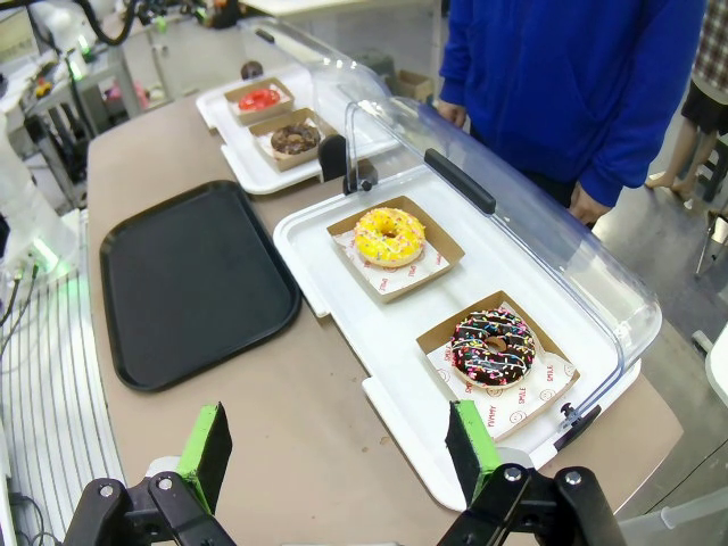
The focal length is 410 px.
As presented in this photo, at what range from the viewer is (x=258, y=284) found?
538mm

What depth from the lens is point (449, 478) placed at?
1.205 feet

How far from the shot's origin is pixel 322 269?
0.544 metres

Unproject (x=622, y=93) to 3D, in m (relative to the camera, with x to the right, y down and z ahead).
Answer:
(0.366, -0.265, 0.460)

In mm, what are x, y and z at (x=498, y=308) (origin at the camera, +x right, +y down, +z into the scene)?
(157, 32, 465)

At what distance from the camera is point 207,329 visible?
1.638ft

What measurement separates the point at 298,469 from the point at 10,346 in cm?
74.8

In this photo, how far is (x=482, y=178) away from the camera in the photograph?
1.385 feet

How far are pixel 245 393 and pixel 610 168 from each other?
0.589 metres

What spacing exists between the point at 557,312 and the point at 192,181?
640 mm

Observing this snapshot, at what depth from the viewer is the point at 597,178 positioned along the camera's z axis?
561 mm

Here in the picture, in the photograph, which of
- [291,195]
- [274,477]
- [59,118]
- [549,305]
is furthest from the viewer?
[59,118]

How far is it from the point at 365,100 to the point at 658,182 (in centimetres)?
219.4

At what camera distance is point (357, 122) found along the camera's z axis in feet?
1.799

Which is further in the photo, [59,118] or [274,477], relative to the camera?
[59,118]

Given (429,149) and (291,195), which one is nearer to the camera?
(429,149)

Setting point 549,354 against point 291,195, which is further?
point 291,195

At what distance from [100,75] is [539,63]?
1.400 metres

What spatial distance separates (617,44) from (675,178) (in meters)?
2.079

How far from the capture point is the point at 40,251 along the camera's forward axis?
719 millimetres

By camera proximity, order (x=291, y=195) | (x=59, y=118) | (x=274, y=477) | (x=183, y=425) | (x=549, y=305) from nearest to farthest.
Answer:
(x=274, y=477) → (x=183, y=425) → (x=549, y=305) → (x=291, y=195) → (x=59, y=118)

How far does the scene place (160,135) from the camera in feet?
2.689

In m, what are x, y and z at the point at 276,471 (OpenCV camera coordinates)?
(-0.090, 0.196, 0.387)
